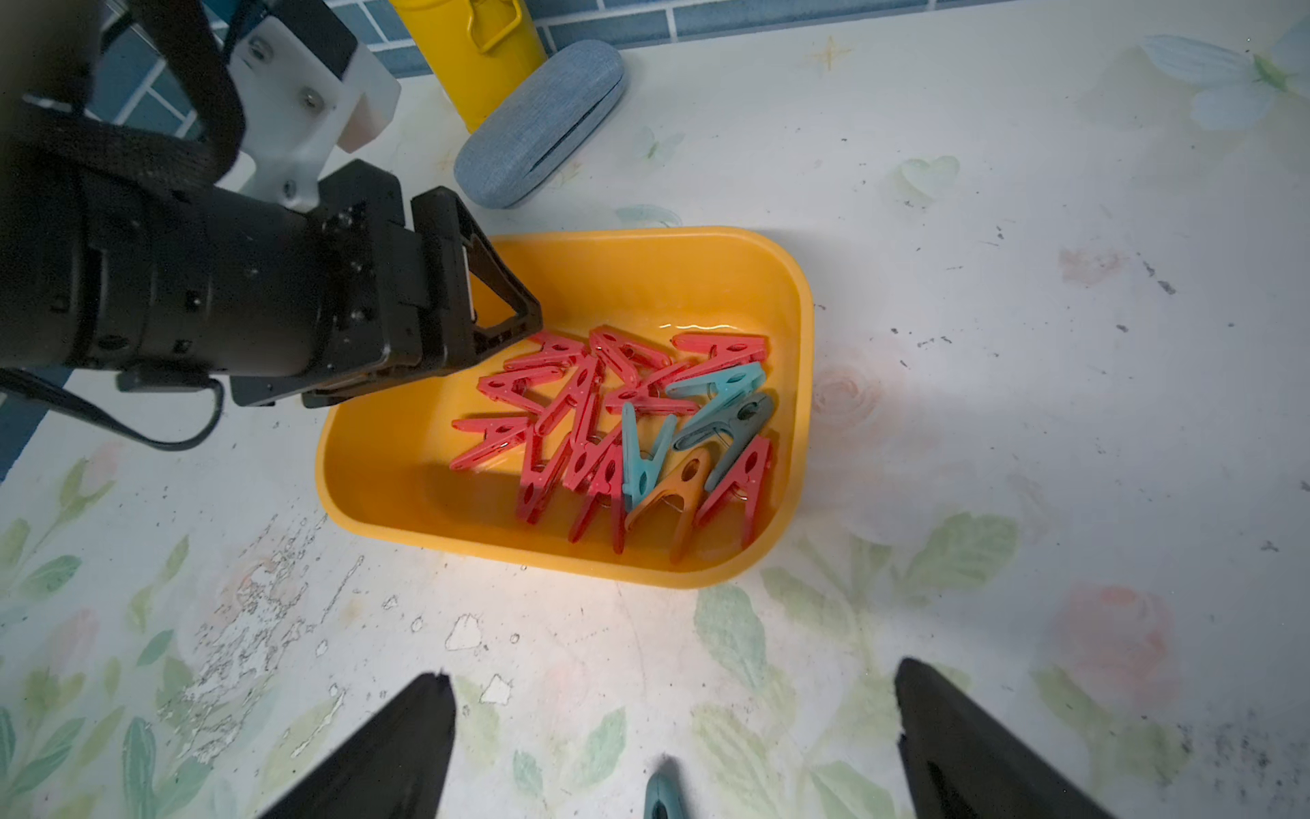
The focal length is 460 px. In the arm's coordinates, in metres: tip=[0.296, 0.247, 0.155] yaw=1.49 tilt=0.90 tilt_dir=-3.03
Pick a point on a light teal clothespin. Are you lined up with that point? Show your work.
Light teal clothespin: at (662, 792)
Spot straight below the gripper: (732, 662)
Offset right in the picture ≈ -0.032 m
Offset up in the picture ≈ -0.048 m
Picture right, in the arm's axes = (cos(yaw), sin(yaw)) = (cos(1.49), sin(1.49)) = (0.081, 0.997)
Picture up, in the arm's axes = (-sin(yaw), cos(yaw)) = (-0.997, 0.081)
Move = offset right * picture right + offset up * picture up = -0.032 * (0.081, 0.997) + (-0.048) * (-0.997, 0.081) = (0.045, -0.036) m
Goal = tip + move = (0.296, 0.247) + (0.045, -0.036) = (0.341, 0.211) m
Length of the move = sqrt(0.045^2 + (-0.036)^2) = 0.058 m
Lined up (within 0.02 m)? 0.058 >= 0.02, so no
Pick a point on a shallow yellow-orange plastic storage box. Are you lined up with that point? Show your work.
Shallow yellow-orange plastic storage box: at (652, 282)
Spot straight below the gripper: (732, 662)
Offset right in the picture ≈ -0.034 m
Offset up in the picture ≈ 0.193 m
Picture right, in the arm's axes = (cos(yaw), sin(yaw)) = (cos(1.49), sin(1.49)) = (0.081, 0.997)
Picture up, in the arm's axes = (-sin(yaw), cos(yaw)) = (-0.997, 0.081)
Move = offset right * picture right + offset up * picture up = -0.034 * (0.081, 0.997) + 0.193 * (-0.997, 0.081) = (-0.195, -0.018) m
Goal = tip + move = (0.296, 0.247) + (-0.195, -0.018) = (0.101, 0.229) m
Length of the move = sqrt((-0.195)^2 + (-0.018)^2) = 0.196 m
Lined up (within 0.02 m)? 0.196 >= 0.02, so no
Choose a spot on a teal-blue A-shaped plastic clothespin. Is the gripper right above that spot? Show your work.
Teal-blue A-shaped plastic clothespin: at (638, 470)
Spot straight below the gripper: (732, 662)
Offset right in the picture ≈ -0.044 m
Offset up in the picture ≈ 0.089 m
Picture right, in the arm's axes = (cos(yaw), sin(yaw)) = (cos(1.49), sin(1.49)) = (0.081, 0.997)
Picture up, in the arm's axes = (-sin(yaw), cos(yaw)) = (-0.997, 0.081)
Move = offset right * picture right + offset up * picture up = -0.044 * (0.081, 0.997) + 0.089 * (-0.997, 0.081) = (-0.092, -0.037) m
Goal = tip + move = (0.296, 0.247) + (-0.092, -0.037) = (0.204, 0.210) m
Length of the move = sqrt((-0.092)^2 + (-0.037)^2) = 0.099 m
Lined up (within 0.02 m)? 0.099 >= 0.02, so no
